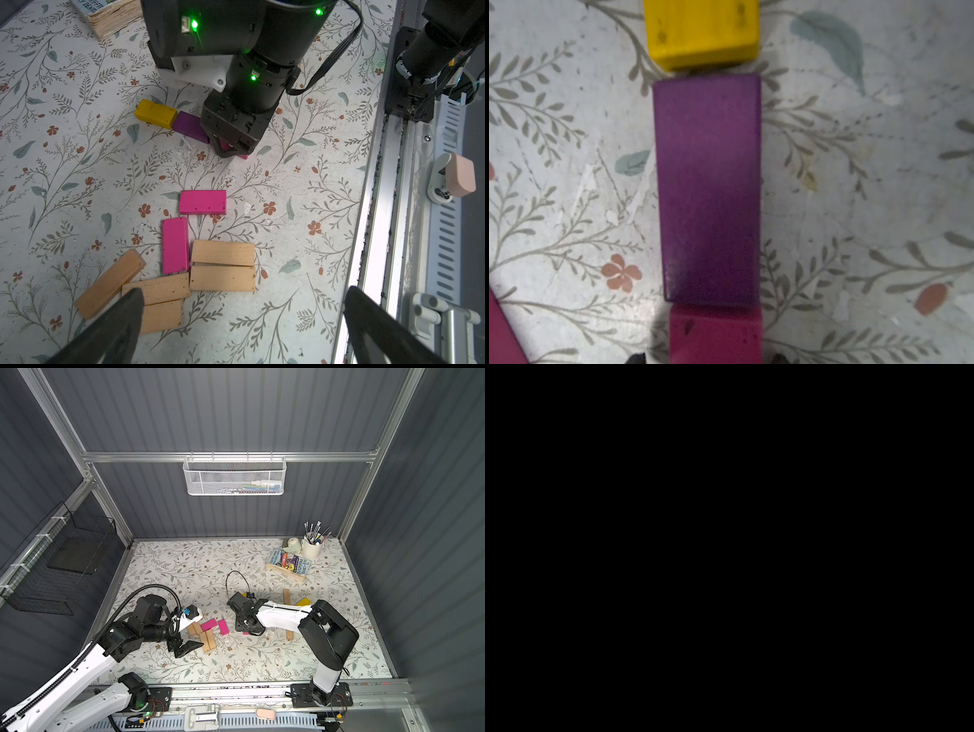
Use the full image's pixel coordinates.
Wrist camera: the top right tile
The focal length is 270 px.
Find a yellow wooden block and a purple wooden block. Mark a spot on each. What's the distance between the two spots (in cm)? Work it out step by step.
Yellow wooden block: at (702, 23), depth ≈ 6.6 cm
Purple wooden block: at (708, 189), depth ≈ 7.3 cm
Offset across the image ≈ 3.7 cm
Depth offset = 7.3 - 6.6 = 0.7 cm
Straight-line distance = √(offset across the image² + depth offset²) = √(3.7² + 0.7²) = 3.8 cm
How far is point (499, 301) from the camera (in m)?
0.110
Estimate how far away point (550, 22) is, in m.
0.087
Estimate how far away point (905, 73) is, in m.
0.074
